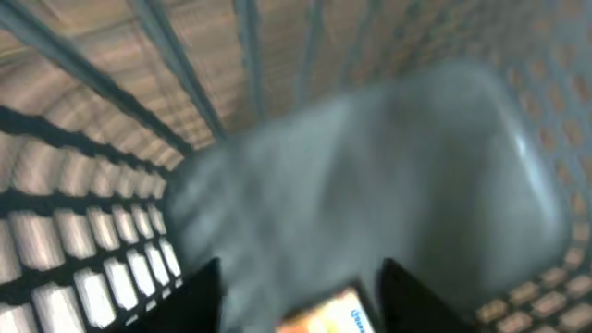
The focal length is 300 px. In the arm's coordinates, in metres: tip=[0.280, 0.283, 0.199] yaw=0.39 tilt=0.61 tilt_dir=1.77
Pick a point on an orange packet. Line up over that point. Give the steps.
Orange packet: at (328, 317)
Where the gripper would land: (269, 231)
Error right in the image ≈ 0.049 m
Error up in the image ≈ -0.069 m
Image right, in the arm's axes = (cos(yaw), sin(yaw)) = (cos(0.39), sin(0.39)) = (0.925, 0.380)
Image up, in the arm's axes = (-sin(yaw), cos(yaw)) = (-0.380, 0.925)
Move = error right × image right + error up × image up = 0.049 × (0.925, 0.380) + (-0.069) × (-0.380, 0.925) = (0.072, -0.045) m
Goal = tip + move = (0.280, 0.283) + (0.072, -0.045) = (0.352, 0.238) m
Length of the move = √(0.072² + (-0.045)²) = 0.085 m
Lined up before the move (within 0.02 m)? 0.085 ≥ 0.02, so no
